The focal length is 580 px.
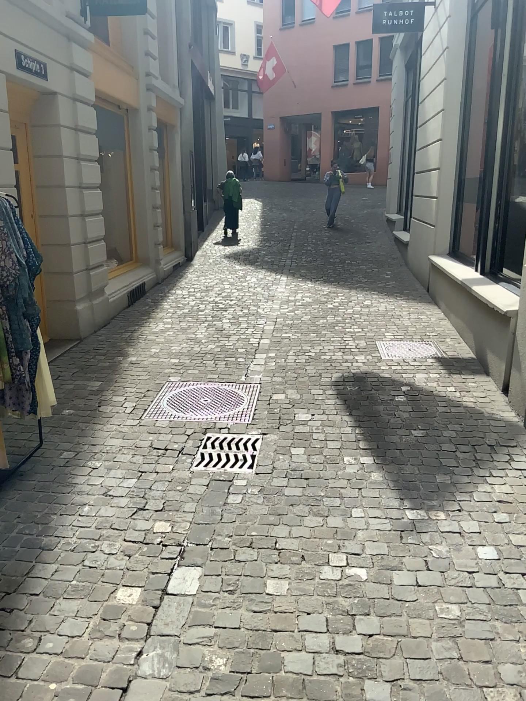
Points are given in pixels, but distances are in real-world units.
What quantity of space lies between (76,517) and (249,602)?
3.52 ft

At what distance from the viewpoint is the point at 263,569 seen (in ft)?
8.18

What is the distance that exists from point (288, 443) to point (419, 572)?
1.45 meters

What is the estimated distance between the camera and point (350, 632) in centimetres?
213

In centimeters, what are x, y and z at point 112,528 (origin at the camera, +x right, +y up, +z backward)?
(-72, -89, -281)

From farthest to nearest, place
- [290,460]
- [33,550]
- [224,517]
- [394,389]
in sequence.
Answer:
[394,389] > [290,460] > [224,517] > [33,550]

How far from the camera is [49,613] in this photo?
2.22m

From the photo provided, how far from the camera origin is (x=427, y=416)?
4.17m

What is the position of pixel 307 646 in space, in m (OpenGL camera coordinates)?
(0.16, -1.08, -2.07)

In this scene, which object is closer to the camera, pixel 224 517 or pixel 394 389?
pixel 224 517

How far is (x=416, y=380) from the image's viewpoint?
4.90m

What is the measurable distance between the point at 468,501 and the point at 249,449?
4.44 ft

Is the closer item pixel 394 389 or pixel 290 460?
pixel 290 460

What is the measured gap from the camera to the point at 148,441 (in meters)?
3.82

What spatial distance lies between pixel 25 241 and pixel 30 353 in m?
0.64

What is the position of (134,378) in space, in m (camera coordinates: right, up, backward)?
(-1.06, -0.29, -4.82)

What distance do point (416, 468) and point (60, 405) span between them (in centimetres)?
261

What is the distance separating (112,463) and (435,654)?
2.16m

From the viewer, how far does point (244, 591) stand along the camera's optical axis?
2354 millimetres

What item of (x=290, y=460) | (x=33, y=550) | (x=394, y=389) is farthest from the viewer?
(x=394, y=389)

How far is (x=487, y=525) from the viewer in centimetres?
280

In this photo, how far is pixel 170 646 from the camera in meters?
2.06

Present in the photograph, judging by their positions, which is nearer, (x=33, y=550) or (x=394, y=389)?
(x=33, y=550)
